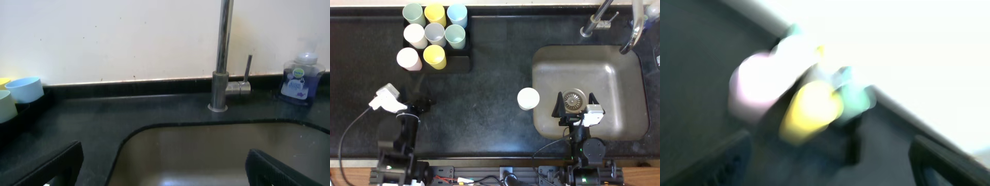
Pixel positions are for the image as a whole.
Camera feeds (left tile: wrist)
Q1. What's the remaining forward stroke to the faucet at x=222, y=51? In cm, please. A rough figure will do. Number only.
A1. 29

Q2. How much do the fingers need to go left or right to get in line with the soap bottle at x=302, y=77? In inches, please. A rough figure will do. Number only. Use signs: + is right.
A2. +11

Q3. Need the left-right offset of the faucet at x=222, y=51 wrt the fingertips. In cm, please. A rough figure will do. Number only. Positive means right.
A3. +10

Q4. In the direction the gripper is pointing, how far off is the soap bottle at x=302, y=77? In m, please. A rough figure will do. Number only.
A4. 0.27

